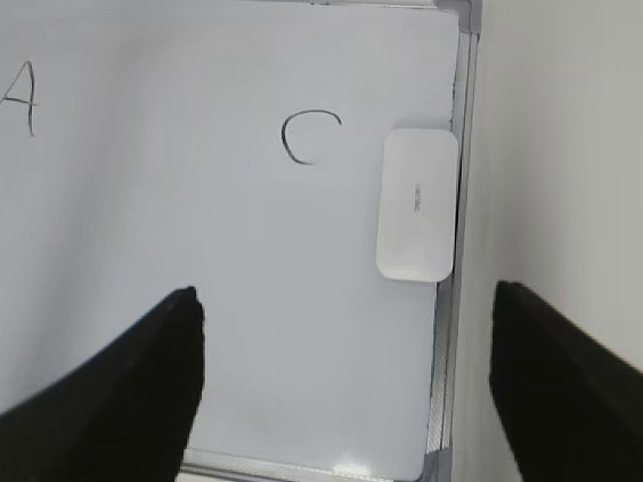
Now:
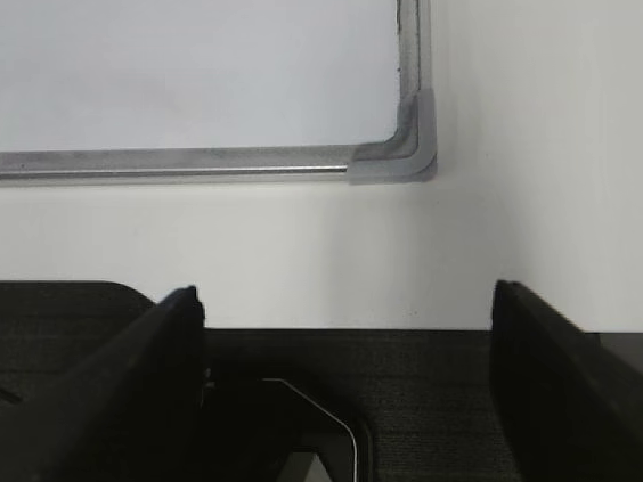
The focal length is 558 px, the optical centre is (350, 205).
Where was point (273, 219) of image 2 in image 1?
out of view
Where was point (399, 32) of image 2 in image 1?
[432, 393]
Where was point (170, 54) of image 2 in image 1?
[268, 380]
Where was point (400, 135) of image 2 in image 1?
[424, 480]
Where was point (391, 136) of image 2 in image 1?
[417, 478]
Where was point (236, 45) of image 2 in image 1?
[315, 381]
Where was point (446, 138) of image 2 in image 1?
[457, 480]
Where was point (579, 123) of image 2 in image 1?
out of view
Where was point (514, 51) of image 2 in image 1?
hidden
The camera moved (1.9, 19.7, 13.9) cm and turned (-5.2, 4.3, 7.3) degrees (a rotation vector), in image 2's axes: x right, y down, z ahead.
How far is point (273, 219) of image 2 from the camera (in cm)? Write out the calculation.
Same point in image 1: out of view, so can't triangulate
Estimated depth ≈ 30.9 cm
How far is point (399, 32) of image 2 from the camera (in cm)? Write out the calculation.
Same point in image 1: (432, 393)
Lens distortion: small
With the camera's turn undone = (432, 393) rotated by (5.2, -4.3, -7.3) degrees = (407, 328)
Disparity in y = 328 − 32 = 296 px
Pixels from centre = 328 − 205 = 123 px
Depth = (focal length × move down − pixels from centre × move ahead) / disparity = (558 × 19.7 − 123 × 13.9) / 296 = (10992.6 − 1709.7) / 296 = 9282.9 / 296 = 31.4 cm
